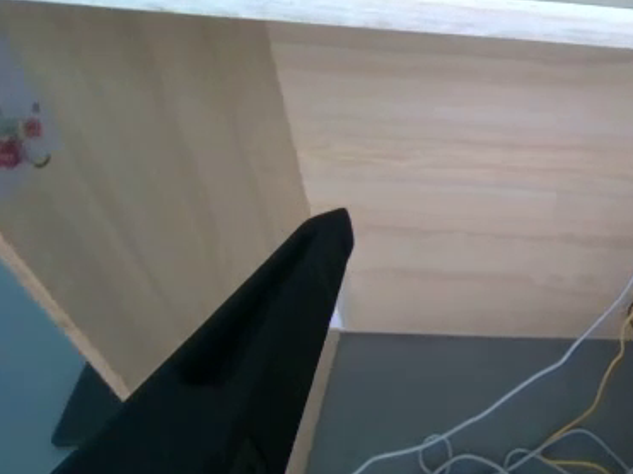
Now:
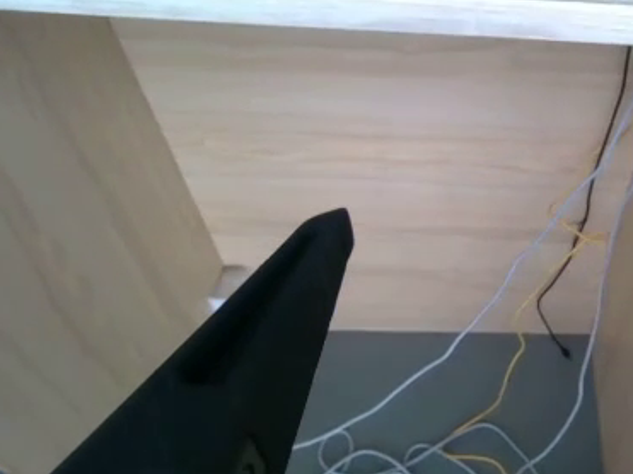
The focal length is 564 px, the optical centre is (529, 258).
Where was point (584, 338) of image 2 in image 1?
out of view
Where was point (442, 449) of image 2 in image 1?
[541, 454]
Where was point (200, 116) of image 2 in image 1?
[333, 121]
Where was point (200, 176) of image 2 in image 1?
[319, 180]
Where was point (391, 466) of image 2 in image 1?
[494, 471]
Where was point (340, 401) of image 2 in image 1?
[434, 407]
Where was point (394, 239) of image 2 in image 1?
[500, 246]
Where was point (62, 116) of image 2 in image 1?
[231, 121]
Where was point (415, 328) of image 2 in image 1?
[499, 333]
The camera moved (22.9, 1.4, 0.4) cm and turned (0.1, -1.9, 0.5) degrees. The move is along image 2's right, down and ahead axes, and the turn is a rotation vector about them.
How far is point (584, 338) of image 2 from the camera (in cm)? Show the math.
Match in image 1: out of view, so can't triangulate
Estimated depth ≈ 123.5 cm
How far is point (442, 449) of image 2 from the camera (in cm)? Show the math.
Match in image 1: (541, 454)
Lens distortion: small
With the camera's turn undone = (541, 454) rotated by (-0.1, 1.9, -0.5) degrees = (561, 455)
Disparity in x = 561 − 442 = 119 px
Pixels from centre = 561 − 529 = 32 px
Depth = (focal length × move right − pixels from centre × move ahead) ÷ disparity = (564 × 22.9 − 32 × 0.4) ÷ 119 = (12915.6 − 12.8) ÷ 119 = 12902.8 ÷ 119 = 108.4 cm
